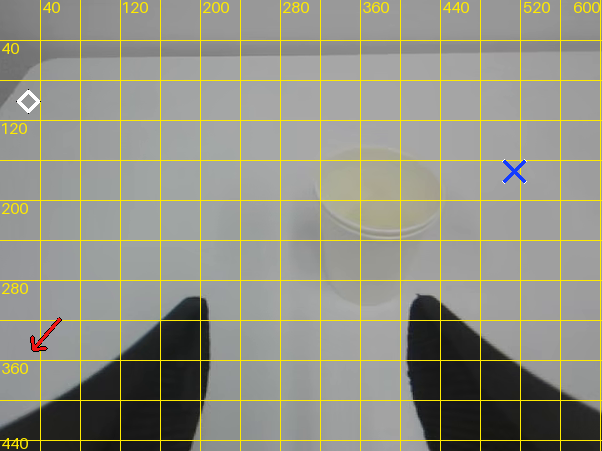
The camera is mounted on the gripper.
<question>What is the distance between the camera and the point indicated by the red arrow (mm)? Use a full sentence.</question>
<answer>The z-distance from the camera to the point indicated by the red arrow is 283 mm.</answer>
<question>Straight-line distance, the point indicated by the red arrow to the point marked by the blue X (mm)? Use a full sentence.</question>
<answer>Between the point indicated by the red arrow and the point marked by the blue X, the distance is 379 mm.</answer>
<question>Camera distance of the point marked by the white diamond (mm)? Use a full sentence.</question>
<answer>The point marked by the white diamond lies at roughly 477 mm from the camera.</answer>
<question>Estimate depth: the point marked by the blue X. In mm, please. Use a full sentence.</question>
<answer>The camera sees the point marked by the blue X at a depth of 394 mm.</answer>
